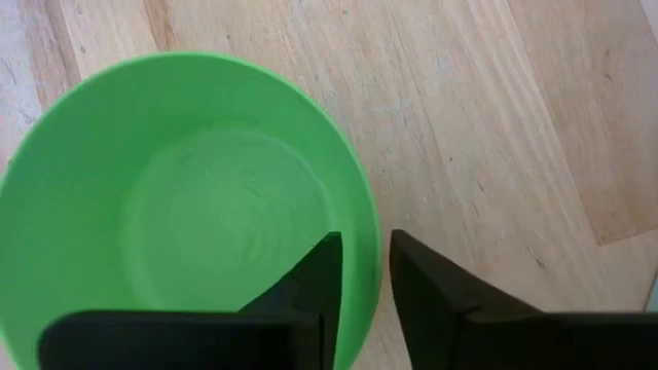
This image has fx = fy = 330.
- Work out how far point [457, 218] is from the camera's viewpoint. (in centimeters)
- Approximately 13.2 centimeters.
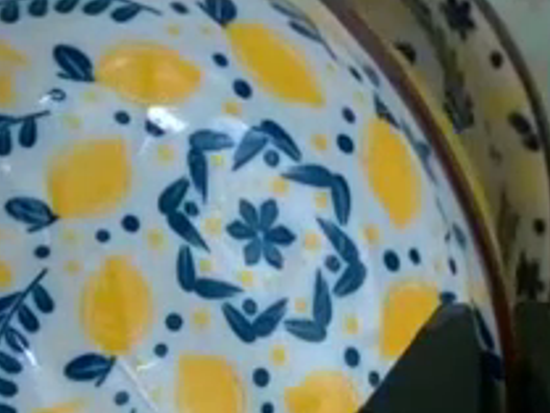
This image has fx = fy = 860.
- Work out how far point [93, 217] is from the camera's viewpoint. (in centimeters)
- Approximately 16.8 centimeters.
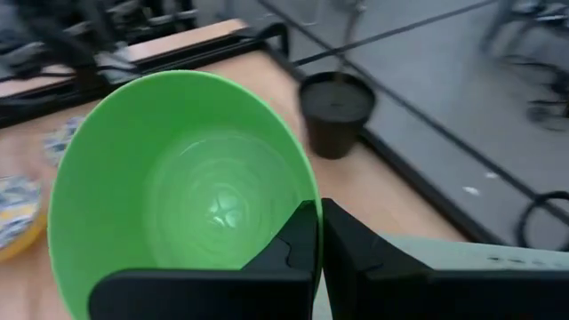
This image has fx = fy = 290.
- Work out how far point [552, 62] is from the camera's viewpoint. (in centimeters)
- Approximately 221.0 centimeters.
